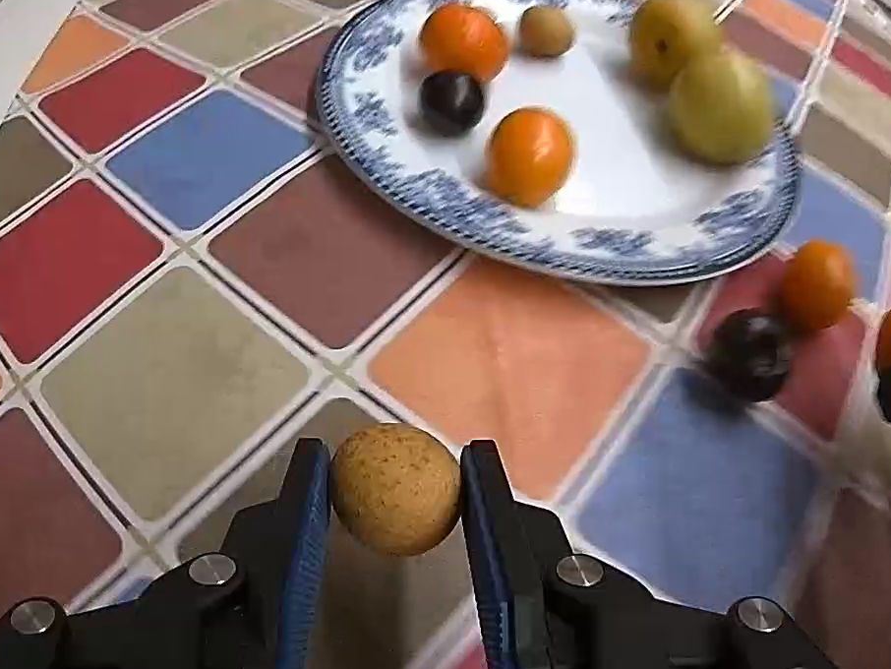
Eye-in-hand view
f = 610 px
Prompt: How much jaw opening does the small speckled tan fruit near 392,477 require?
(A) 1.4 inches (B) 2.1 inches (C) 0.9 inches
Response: (C) 0.9 inches

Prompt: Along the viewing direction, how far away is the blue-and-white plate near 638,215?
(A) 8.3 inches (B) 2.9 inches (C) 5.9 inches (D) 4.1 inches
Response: (A) 8.3 inches

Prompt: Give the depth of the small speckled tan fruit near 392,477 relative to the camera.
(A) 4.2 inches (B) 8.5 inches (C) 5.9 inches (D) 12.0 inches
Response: (A) 4.2 inches

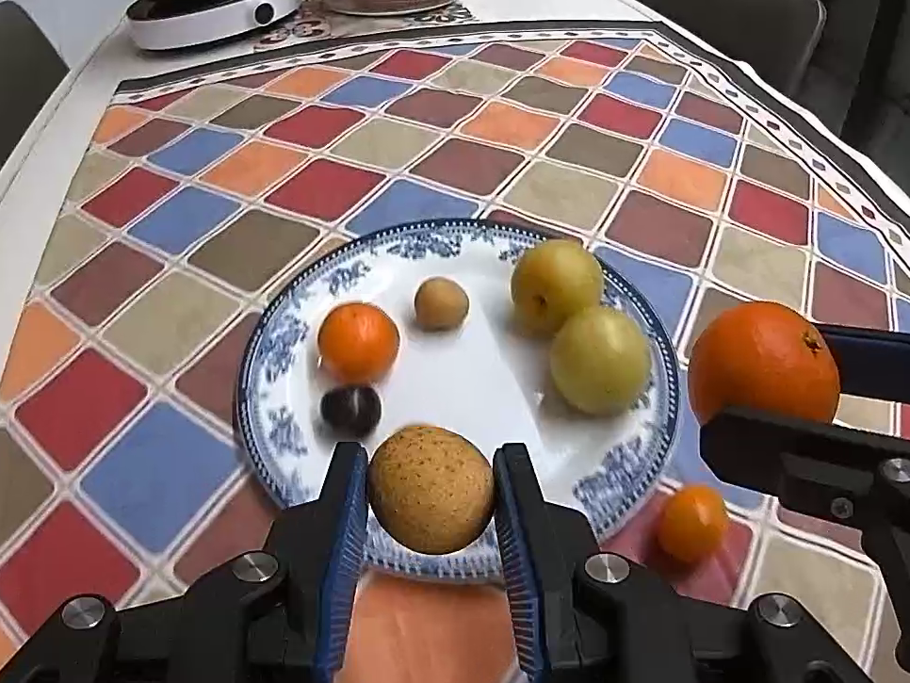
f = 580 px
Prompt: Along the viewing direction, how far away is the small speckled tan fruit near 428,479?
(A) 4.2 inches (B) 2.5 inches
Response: (A) 4.2 inches

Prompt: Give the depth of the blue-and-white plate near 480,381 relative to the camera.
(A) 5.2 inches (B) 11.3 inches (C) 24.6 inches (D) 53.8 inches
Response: (B) 11.3 inches

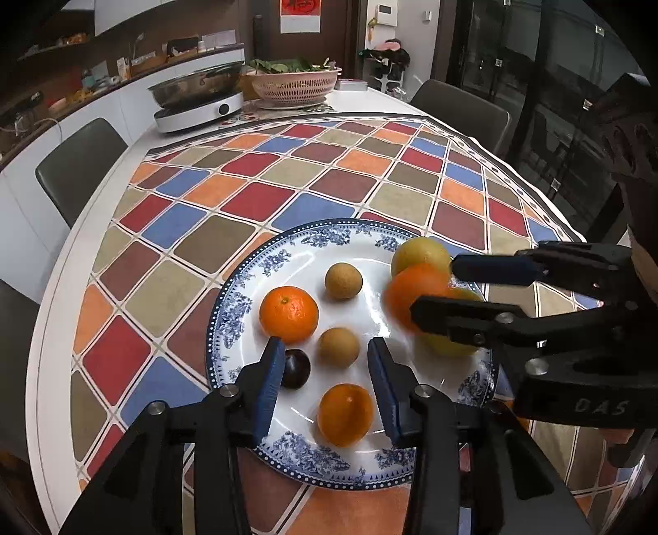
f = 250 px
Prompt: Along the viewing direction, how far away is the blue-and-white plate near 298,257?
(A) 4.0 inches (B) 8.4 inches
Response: (B) 8.4 inches

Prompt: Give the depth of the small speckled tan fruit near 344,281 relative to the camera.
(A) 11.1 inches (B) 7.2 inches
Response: (B) 7.2 inches

